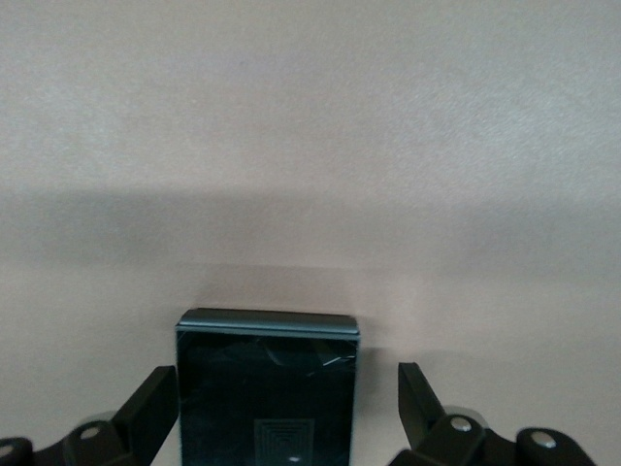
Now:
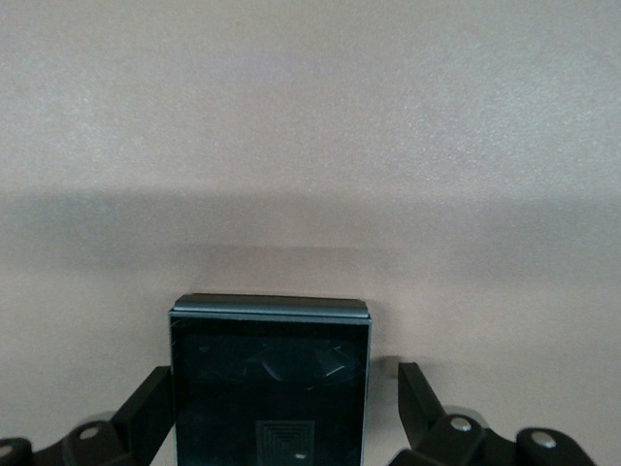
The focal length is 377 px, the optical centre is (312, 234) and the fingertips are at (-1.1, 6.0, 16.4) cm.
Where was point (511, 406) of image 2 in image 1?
[507, 403]
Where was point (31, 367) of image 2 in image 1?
[38, 359]
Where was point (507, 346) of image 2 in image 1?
[501, 344]
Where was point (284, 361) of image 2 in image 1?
[281, 366]
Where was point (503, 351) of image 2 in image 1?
[496, 350]
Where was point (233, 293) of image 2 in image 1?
[234, 308]
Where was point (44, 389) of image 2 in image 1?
[49, 383]
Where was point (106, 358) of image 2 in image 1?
[110, 354]
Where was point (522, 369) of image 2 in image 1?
[516, 367]
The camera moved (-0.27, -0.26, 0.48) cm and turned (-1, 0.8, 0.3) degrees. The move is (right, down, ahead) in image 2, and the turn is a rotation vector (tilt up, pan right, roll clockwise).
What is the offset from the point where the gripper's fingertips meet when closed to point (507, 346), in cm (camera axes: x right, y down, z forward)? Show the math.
Same point in image 1: (501, 344)
Lens distortion: small
Without the rotation = (501, 344) rotated by (1, -0.8, -0.3) degrees = (494, 335)
Shift in x = 494 - 507 = -13 px
Pixels from centre = 494 - 312 = 182 px
Depth = (focal length * move right - pixels from centre * move ahead) / shift = (377 * (-0.27) - 182 * 0.48) / (-13) = (-101.79 - 87.36) / (-13) = -189.15 / (-13) = 14.6 cm
Right of the camera = (x - centre x) * depth / focal length = (507 - 312) * 14.6 / 377 = 7.6 cm
Down from the camera = (y - centre y) * depth / focal length = (346 - 234) * 14.6 / 377 = 4.3 cm
Offset = (right, down, depth) - fingertips = (7.6, 4.3, 14.6) - (-1.1, 6.0, 16.4) = (8.7, -1.7, -1.8) cm
Between the fingers? no
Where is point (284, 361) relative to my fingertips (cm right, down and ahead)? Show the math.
Same point in image 1: (281, 366)
Lens distortion: small
Without the rotation = (281, 366) rotated by (1, -0.8, -0.3) degrees = (277, 359)
Shift in x = 277 - 284 = -7 px, too small to triangulate
Estimated depth: about 13.3 cm
Right of the camera = (x - centre x) * depth / focal length = (284 - 312) * 13.3 / 377 = -1.0 cm
Down from the camera = (y - centre y) * depth / focal length = (361 - 234) * 13.3 / 377 = 4.5 cm
Offset = (right, down, depth) - fingertips = (-1.0, 4.5, 13.3) - (-1.1, 6.0, 16.4) = (0.1, -1.5, -3.1) cm
Between the fingers? no
